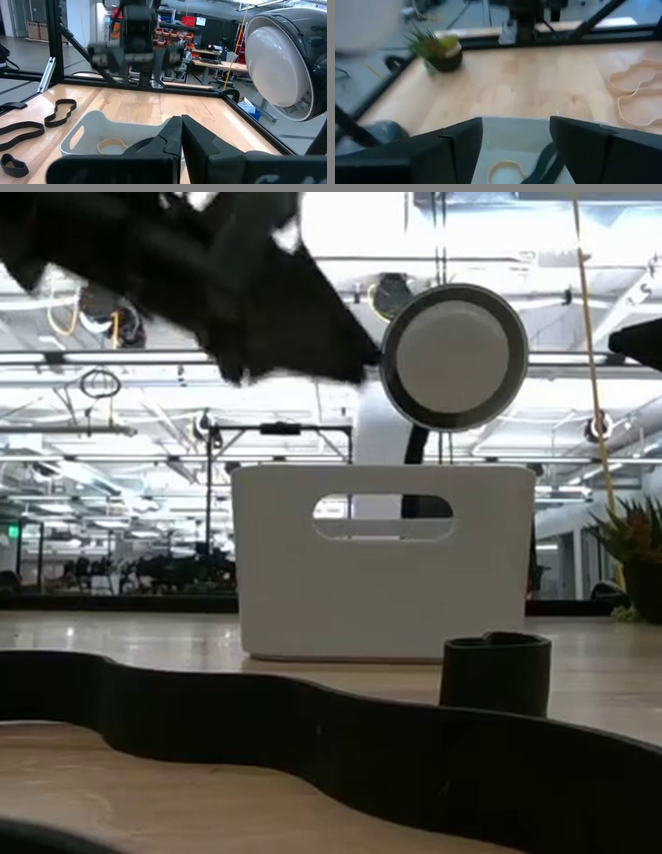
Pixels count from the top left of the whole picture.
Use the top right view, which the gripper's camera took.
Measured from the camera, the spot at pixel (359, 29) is 15.7 cm away.
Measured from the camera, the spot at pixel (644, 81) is 33.6 cm away.
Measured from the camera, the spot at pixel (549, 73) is 40.3 cm away.
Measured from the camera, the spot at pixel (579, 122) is 8.5 cm away.
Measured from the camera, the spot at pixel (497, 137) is 24.9 cm away.
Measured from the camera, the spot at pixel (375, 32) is 17.3 cm away.
